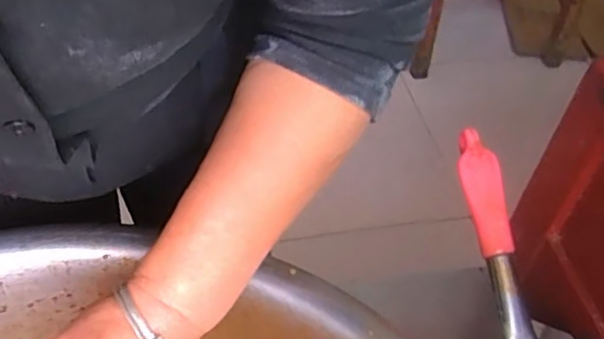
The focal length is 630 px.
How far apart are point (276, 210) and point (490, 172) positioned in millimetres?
222

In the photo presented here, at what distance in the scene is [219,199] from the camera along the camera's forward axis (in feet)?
1.189

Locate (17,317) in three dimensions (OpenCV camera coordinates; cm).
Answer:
(-20.6, 10.8, 44.6)

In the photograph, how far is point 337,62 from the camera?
0.352 m

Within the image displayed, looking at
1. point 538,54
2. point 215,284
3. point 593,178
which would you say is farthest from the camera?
point 538,54

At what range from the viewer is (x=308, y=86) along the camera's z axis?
1.171ft

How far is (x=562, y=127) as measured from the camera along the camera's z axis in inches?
22.03

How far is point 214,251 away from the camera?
1.174ft

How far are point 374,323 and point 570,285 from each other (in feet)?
0.831

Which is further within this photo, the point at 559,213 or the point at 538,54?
the point at 538,54

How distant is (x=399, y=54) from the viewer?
364 millimetres

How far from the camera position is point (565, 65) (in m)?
1.988

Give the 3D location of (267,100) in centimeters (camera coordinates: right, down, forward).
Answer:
(-2.0, -3.8, 36.4)

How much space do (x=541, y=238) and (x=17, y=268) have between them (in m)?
0.451

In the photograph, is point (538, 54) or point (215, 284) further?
point (538, 54)

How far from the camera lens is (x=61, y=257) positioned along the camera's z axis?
1.404ft

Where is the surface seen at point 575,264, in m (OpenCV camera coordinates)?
(0.242, 0.085, 0.552)

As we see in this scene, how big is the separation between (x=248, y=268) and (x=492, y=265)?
0.228m

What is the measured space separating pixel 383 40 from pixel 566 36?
1.846 m

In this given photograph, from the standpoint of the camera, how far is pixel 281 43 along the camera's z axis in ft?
1.205

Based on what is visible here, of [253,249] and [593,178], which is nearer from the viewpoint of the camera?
[253,249]

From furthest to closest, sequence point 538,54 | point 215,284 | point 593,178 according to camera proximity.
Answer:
point 538,54 → point 593,178 → point 215,284

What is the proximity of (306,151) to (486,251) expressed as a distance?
8.44 inches
